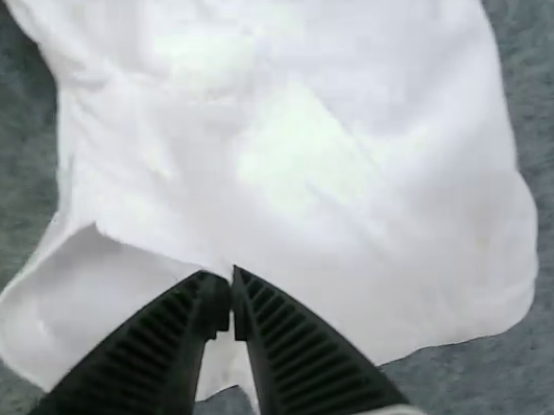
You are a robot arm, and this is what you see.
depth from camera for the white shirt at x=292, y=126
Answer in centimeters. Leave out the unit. 16.6
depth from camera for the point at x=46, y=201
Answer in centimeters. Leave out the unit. 15.9
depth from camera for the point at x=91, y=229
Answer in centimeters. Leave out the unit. 15.3
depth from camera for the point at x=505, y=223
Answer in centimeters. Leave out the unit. 19.4
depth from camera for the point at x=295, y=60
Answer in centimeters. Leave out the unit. 16.4
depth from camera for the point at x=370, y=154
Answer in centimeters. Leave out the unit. 17.3
